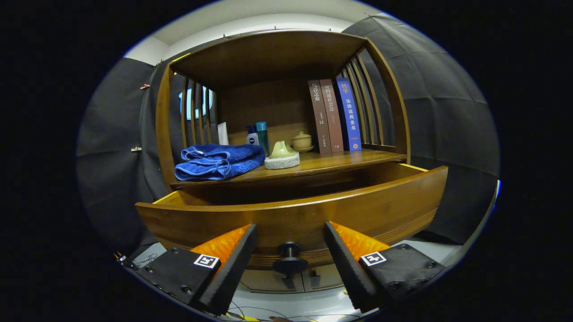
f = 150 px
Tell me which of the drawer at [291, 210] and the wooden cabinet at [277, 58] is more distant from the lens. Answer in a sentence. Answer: Of the drawer at [291, 210] and the wooden cabinet at [277, 58], the one farther from the camera is the wooden cabinet.
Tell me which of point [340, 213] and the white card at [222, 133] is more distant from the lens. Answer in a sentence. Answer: Of point [340, 213] and the white card at [222, 133], the one farther from the camera is the white card at [222, 133].
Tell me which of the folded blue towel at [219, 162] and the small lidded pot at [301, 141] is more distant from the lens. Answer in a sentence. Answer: Of the folded blue towel at [219, 162] and the small lidded pot at [301, 141], the one farther from the camera is the small lidded pot.
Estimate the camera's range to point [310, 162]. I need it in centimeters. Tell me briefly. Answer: In this image, the depth of point [310, 162] is roughly 31.6cm.
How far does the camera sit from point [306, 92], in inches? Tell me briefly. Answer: Along the camera's viewing axis, point [306, 92] is 21.2in out.
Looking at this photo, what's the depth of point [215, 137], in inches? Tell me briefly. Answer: In this image, the depth of point [215, 137] is roughly 19.8in.
